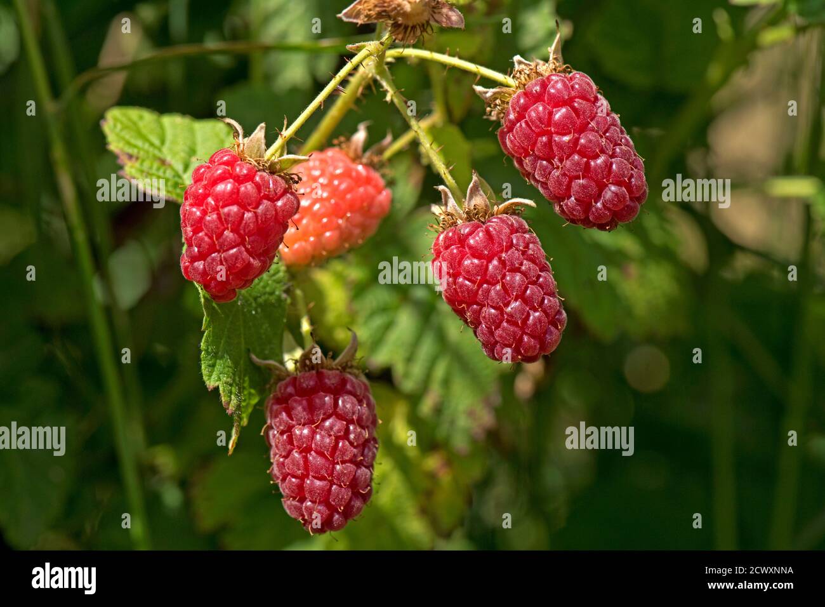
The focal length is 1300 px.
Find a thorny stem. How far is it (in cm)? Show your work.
Pixel: (418, 131)
Edges: (379, 67), (461, 199)
Apparent size = sqrt((461 - 379)^2 + (199 - 67)^2) = 155 px
Real size ≈ 3.2 cm
Depth = focal length * real size / apparent size = 1300 * 3.2 / 155 = 26.8 cm
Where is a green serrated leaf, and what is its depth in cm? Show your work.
Pixel: (244, 340)
Edges: (230, 450), (275, 263)
Apparent size = sqrt((275 - 230)^2 + (450 - 263)^2) = 192 px
Real size ≈ 4.0 cm
Depth = focal length * real size / apparent size = 1300 * 4.0 / 192 = 27.1 cm
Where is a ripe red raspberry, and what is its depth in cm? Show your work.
Pixel: (323, 442)
Edges: (310, 351), (323, 531)
Apparent size = sqrt((323 - 310)^2 + (531 - 351)^2) = 180 px
Real size ≈ 3.7 cm
Depth = focal length * real size / apparent size = 1300 * 3.7 / 180 = 26.7 cm
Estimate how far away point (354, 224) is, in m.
0.295
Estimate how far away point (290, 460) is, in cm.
26.9
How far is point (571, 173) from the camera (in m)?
0.253
